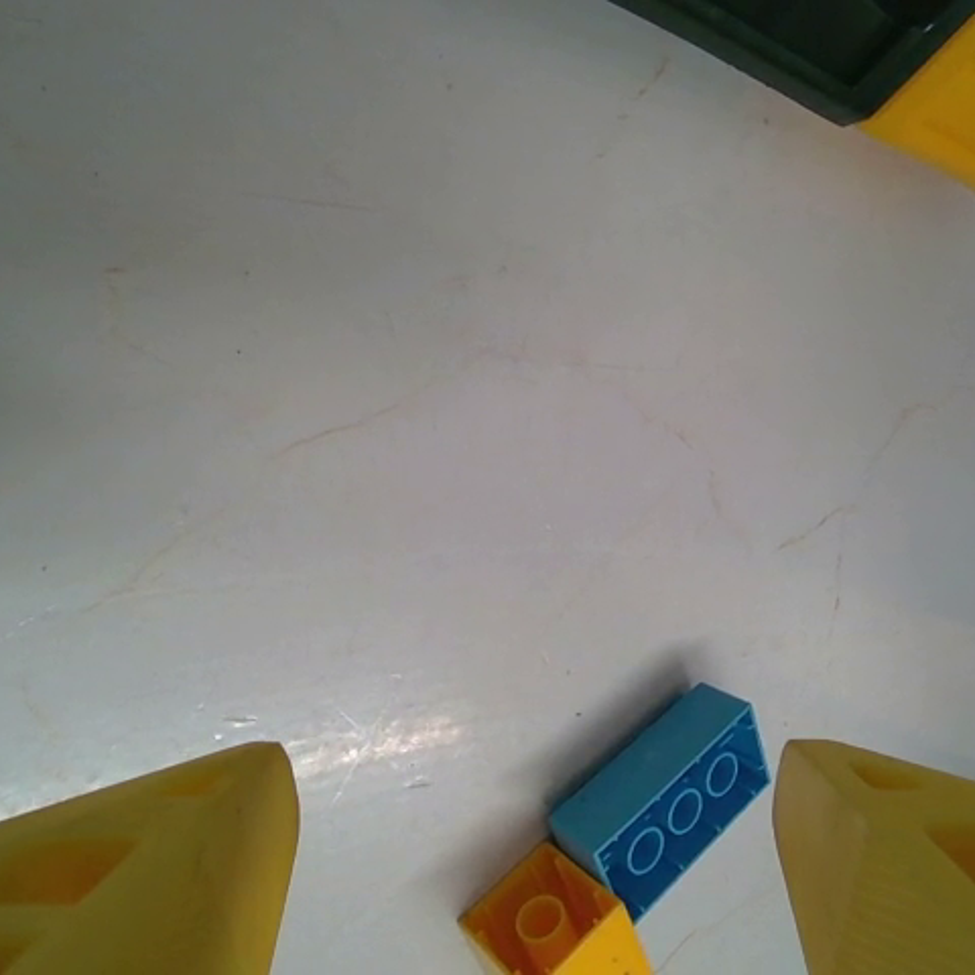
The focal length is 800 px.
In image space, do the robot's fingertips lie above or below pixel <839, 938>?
Above.
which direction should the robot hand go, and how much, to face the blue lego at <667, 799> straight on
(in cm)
Right: 3.7 cm, down: 9.7 cm.
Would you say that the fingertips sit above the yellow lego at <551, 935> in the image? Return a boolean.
True.
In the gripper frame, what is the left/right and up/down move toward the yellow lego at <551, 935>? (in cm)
Right: 0.5 cm, down: 11.1 cm.
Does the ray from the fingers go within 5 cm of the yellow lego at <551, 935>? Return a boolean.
False
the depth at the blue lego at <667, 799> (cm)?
~21.5 cm.
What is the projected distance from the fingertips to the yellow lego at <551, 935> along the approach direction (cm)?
~5.8 cm.
